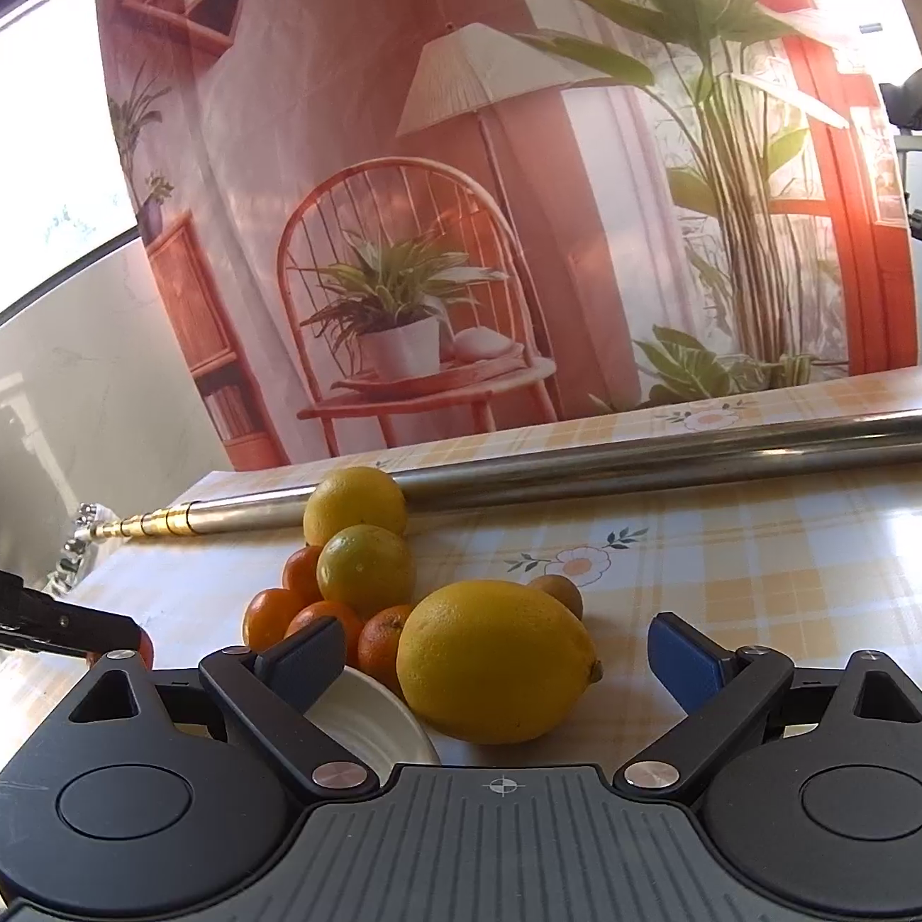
Question: How wide is the large lemon at (495, 661), for grasping purposes?
Answer: 5.8 cm

Question: How far away from the viewer does the long metal pole at (779, 450) sit?
Answer: 24.0 cm

Question: Tell me the distance from the viewpoint to the large lemon at (495, 661).
Answer: 14.7 cm

